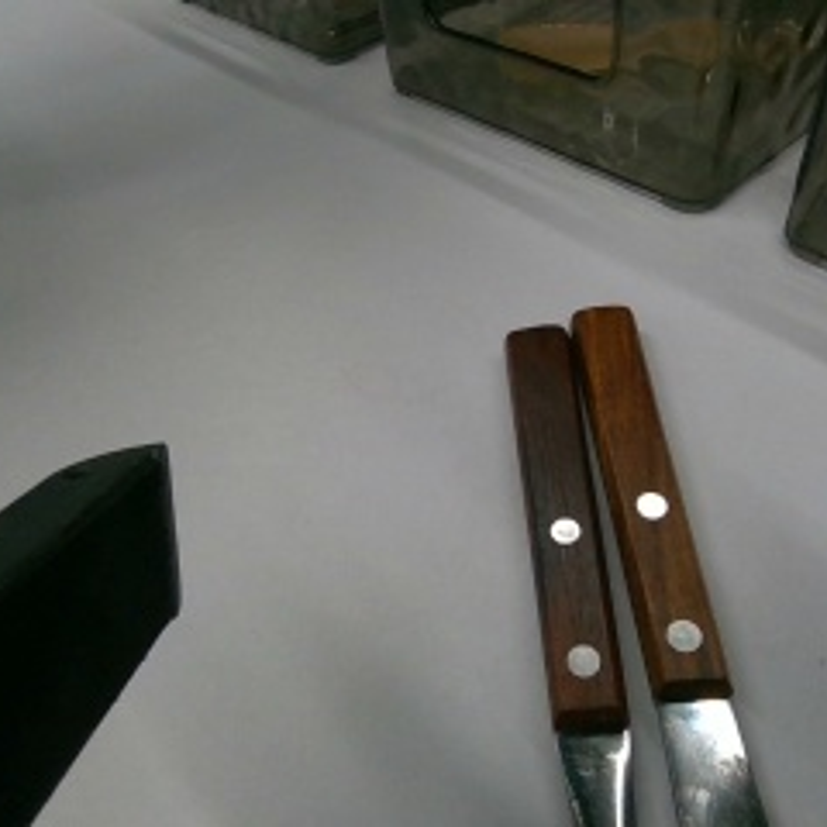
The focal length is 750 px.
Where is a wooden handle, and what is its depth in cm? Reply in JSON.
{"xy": [577, 621], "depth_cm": 13.3}
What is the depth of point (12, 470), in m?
0.19
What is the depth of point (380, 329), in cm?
20.6
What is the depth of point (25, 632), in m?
0.06
